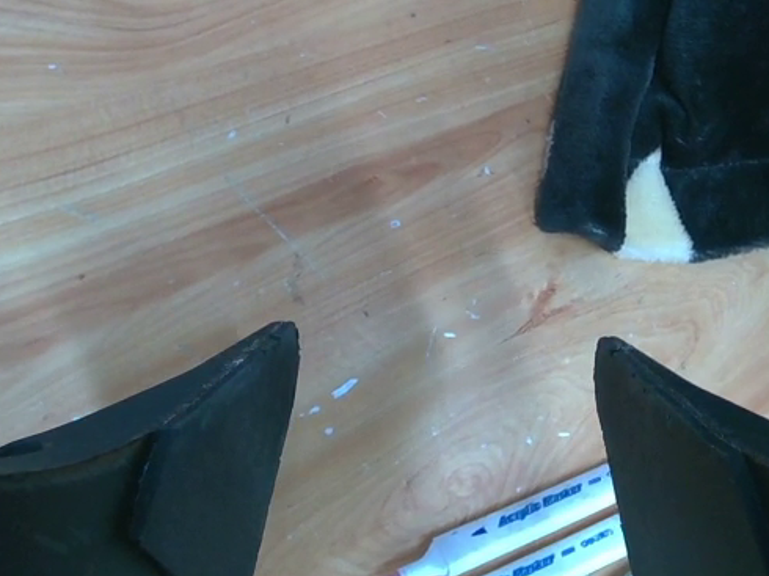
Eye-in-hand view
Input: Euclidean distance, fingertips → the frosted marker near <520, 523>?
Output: 79 mm
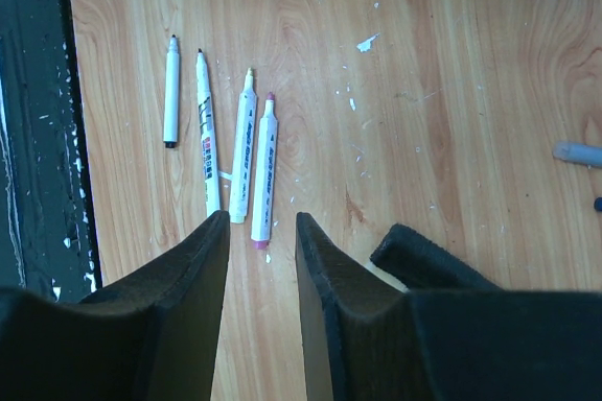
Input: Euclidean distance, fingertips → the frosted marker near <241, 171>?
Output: 144 mm
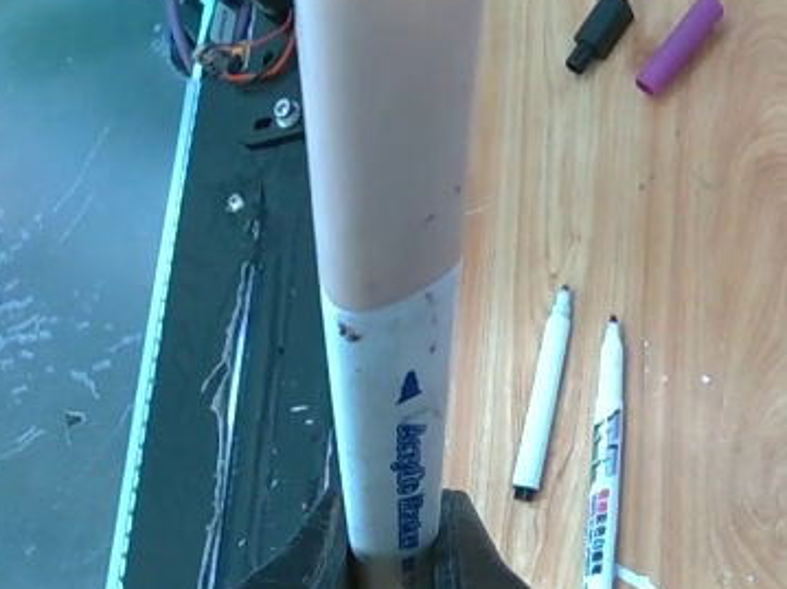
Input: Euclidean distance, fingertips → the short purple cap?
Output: 265 mm
